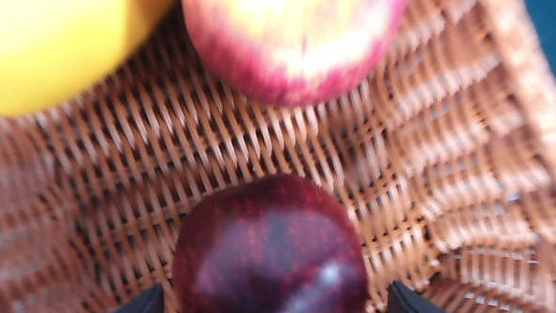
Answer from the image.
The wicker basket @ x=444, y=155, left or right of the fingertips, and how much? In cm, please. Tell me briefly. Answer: Should be 6.2 centimetres to the right.
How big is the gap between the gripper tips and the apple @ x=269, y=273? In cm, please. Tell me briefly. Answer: About 1.5 centimetres from the apple @ x=269, y=273.
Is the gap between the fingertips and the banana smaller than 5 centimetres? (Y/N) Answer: N
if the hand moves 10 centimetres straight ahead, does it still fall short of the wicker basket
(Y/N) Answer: N
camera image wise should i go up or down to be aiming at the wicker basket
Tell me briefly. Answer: Should be up.
